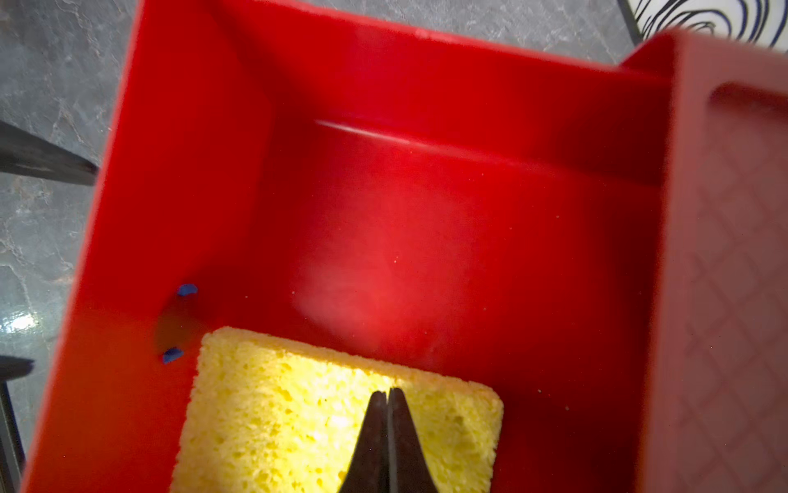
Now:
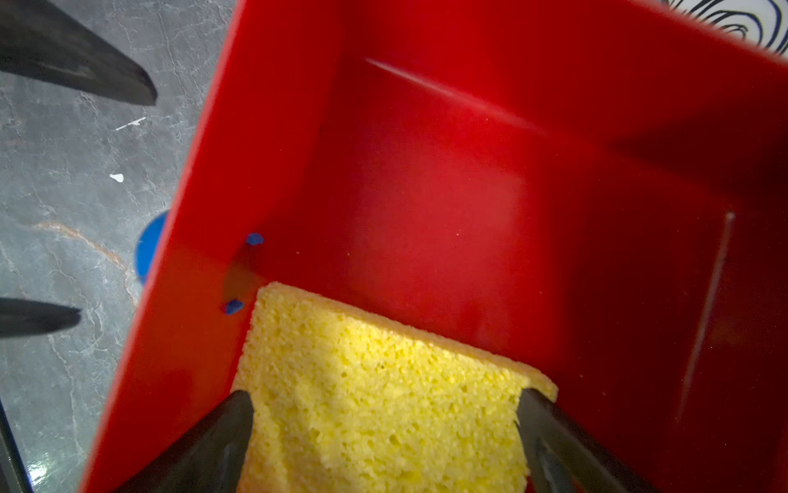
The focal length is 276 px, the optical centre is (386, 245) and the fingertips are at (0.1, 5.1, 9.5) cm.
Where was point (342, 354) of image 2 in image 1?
[285, 390]
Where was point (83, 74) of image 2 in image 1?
[46, 169]
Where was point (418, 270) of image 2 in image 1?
[361, 300]
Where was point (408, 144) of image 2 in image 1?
[344, 184]
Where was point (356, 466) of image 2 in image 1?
out of view
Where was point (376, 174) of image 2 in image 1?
[316, 215]
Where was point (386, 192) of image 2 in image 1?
[325, 230]
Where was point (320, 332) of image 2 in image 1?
[262, 371]
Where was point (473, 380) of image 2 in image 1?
[416, 404]
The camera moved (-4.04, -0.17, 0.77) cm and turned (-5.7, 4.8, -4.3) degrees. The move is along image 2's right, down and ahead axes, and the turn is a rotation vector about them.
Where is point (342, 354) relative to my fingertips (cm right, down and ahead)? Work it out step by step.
Same point in image 1: (285, 390)
Lens distortion: small
Without the rotation = (285, 390) rotated by (5.7, -4.8, 4.3) degrees = (254, 352)
Disparity in x = 254 - 342 = -88 px
Pixels from centre = 254 - 386 = -132 px
Depth = (focal length · move right - pixels from centre · move ahead) / disparity = (276 · (-4.04) - (-132) · 0.77) / (-88) = (-1115.04 - (-101.64)) / (-88) = -1013.4 / (-88) = 11.5 cm
Right of the camera ≈ -1.9 cm
Down from the camera ≈ 4.3 cm
From the fingertips = (right, down, depth) - fingertips = (-1.9, 4.3, 11.5) - (0.1, 5.1, 9.5) = (-2.0, -0.8, 2.0) cm
Is that point where the fingertips would close? no
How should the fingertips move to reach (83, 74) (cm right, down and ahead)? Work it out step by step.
Same point in image 1: (46, 169)
Lens distortion: small
Without the rotation = (46, 169) rotated by (5.7, -4.8, 4.3) degrees = (-27, 96)
Disparity in x = -27 - 83 = -110 px
Pixels from centre = -27 - 386 = -413 px
Depth = (focal length · move right - pixels from centre · move ahead) / disparity = (276 · (-4.04) - (-413) · 0.77) / (-110) = (-1115.04 - (-318.01)) / (-110) = -797.03 / (-110) = 7.2 cm
Right of the camera ≈ -8.0 cm
Down from the camera ≈ -4.1 cm
From the fingertips = (right, down, depth) - fingertips = (-8.0, -4.1, 7.2) - (0.1, 5.1, 9.5) = (-8.1, -9.2, -2.3) cm
Is that point where the fingertips would close? no
